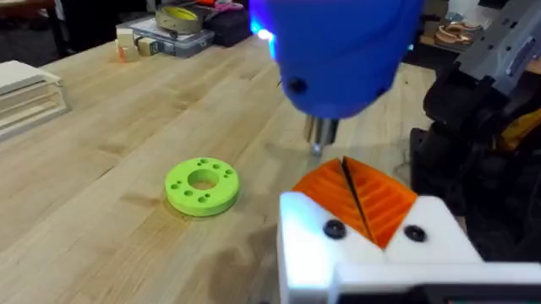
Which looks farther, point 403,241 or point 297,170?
point 297,170

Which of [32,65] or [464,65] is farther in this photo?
[32,65]

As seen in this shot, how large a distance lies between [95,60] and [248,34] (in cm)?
41.1

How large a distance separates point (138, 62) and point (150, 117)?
22.4 cm

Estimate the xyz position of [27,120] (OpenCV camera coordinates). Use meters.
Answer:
(-0.344, -0.050, 0.440)

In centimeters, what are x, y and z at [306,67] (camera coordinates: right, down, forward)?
(1.0, -2.3, 8.0)

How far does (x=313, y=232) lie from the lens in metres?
0.116

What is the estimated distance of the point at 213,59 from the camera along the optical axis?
0.723 m

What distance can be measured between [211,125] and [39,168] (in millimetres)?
236

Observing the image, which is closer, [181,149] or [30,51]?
[181,149]

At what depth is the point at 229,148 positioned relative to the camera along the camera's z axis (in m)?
0.462

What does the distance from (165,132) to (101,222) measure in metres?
0.180

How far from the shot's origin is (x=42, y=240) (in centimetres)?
30.6

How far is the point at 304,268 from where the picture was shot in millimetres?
102

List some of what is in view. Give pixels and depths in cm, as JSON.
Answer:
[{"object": "holder", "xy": [203, 200], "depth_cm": 35.3}]

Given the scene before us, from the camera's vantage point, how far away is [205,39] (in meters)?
0.750

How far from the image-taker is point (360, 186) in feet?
0.476

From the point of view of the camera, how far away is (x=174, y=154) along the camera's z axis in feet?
1.424
